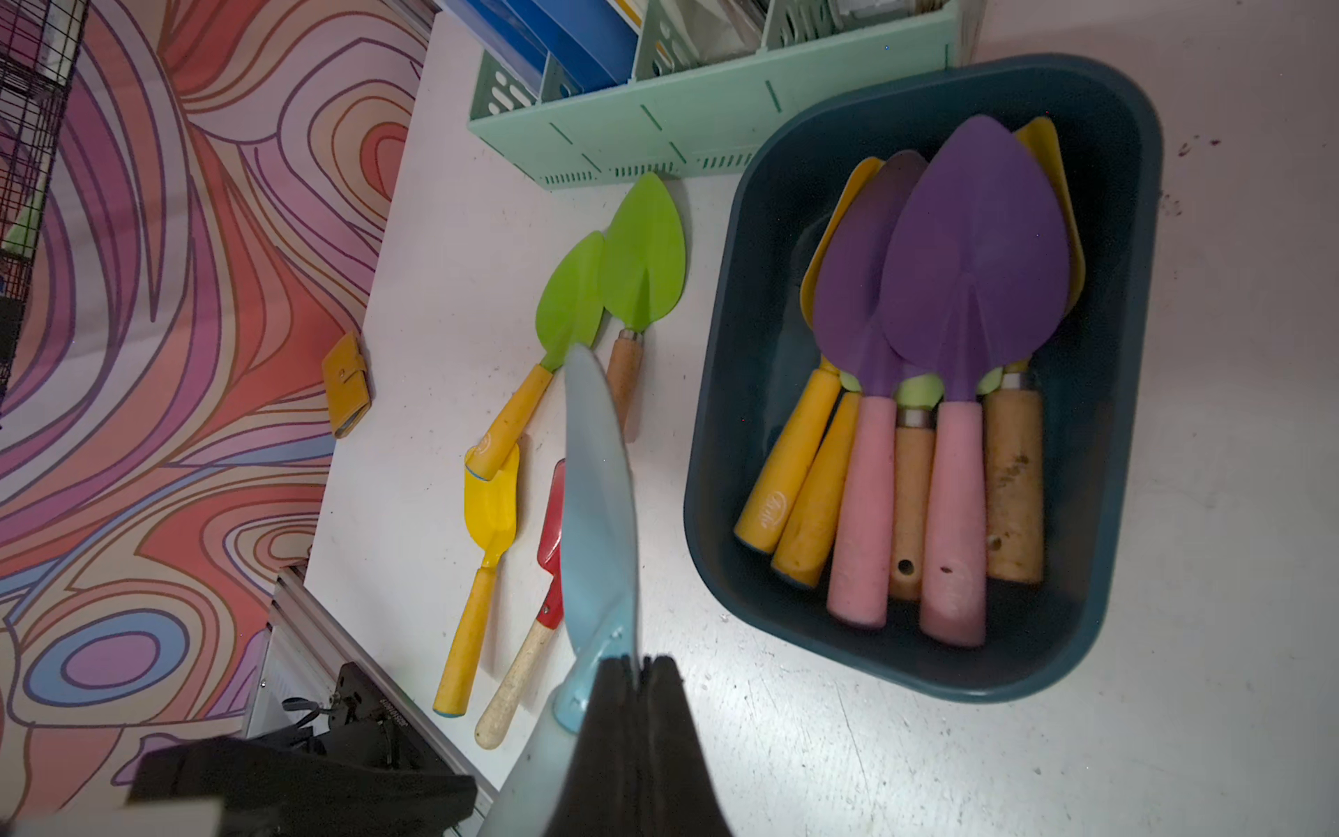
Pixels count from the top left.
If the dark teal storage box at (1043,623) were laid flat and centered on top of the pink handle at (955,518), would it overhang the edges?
yes

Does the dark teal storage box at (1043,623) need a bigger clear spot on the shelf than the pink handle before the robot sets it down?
yes

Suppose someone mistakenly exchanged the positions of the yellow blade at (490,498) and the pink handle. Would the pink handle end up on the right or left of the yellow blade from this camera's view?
left

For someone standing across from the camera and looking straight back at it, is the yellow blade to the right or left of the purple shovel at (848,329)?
right

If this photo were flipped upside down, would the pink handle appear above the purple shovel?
yes

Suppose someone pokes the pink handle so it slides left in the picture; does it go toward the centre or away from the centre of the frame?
toward the centre

